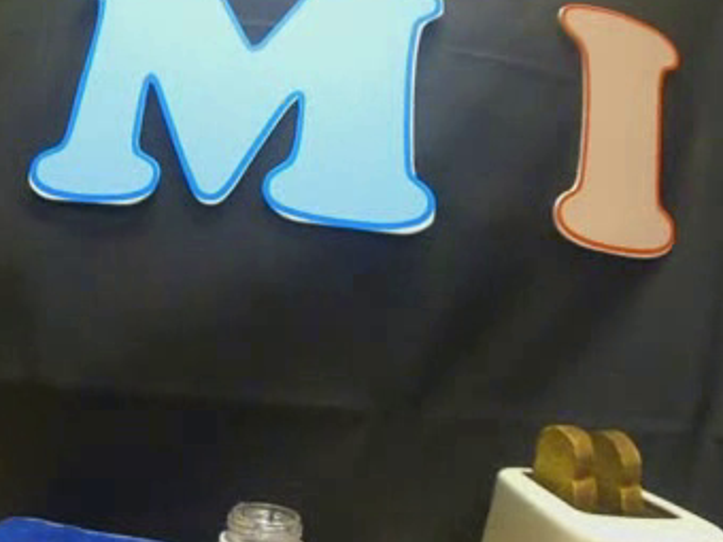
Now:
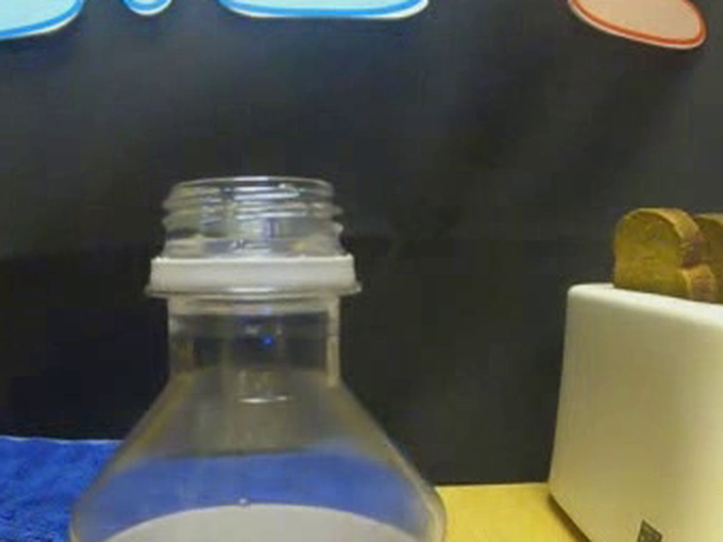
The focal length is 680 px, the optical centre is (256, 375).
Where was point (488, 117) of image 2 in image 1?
[464, 318]
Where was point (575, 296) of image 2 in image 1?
[501, 478]
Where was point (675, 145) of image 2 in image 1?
[623, 343]
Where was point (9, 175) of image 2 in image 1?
[78, 318]
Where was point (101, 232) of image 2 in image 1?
[146, 382]
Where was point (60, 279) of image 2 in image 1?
[106, 409]
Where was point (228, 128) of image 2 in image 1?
[258, 311]
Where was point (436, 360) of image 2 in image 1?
[389, 505]
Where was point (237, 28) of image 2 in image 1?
[277, 226]
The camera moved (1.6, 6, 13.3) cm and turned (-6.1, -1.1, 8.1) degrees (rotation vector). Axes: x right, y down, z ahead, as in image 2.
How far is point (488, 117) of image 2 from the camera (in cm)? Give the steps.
Match in image 1: (464, 318)
Lens distortion: too large to triangulate
Depth ≈ 41.9 cm
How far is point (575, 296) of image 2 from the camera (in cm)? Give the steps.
Match in image 1: (501, 478)
Lens distortion: too large to triangulate
Depth ≈ 38.5 cm
